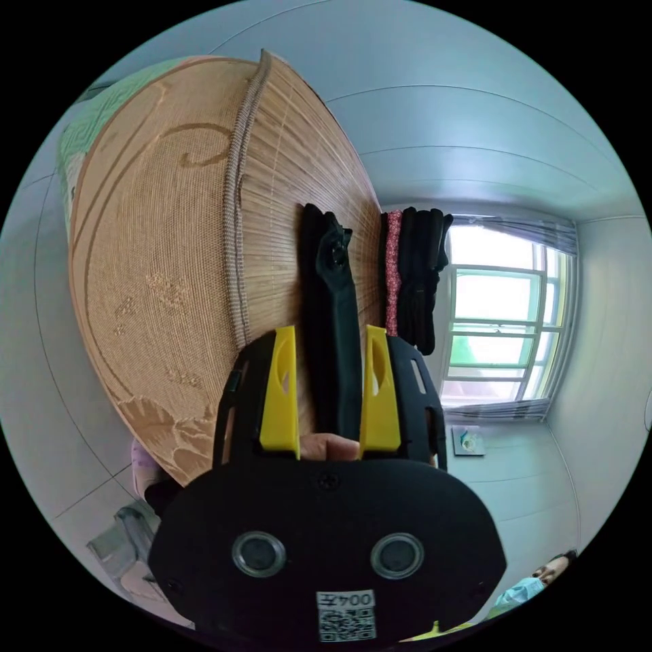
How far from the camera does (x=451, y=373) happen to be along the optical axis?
88.77 inches

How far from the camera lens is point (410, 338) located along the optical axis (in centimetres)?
72.5

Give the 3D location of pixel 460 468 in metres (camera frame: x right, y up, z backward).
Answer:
(1.493, -1.541, -1.519)

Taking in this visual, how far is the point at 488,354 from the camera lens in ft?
6.44

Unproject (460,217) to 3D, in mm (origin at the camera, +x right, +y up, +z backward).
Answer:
(1408, 1215, -1525)

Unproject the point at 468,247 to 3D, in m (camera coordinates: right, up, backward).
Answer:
(1.564, 0.941, -1.665)

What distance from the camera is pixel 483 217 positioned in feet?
4.57

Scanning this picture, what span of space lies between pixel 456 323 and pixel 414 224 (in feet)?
6.35

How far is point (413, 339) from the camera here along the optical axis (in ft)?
2.37

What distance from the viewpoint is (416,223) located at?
22.68 inches

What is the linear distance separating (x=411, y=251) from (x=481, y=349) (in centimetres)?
222.8

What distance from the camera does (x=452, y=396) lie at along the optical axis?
235.5 cm

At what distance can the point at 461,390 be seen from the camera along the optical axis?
7.449 feet

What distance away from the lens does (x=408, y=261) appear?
0.63m

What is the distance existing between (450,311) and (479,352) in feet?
2.43

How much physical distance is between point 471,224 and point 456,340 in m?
1.40
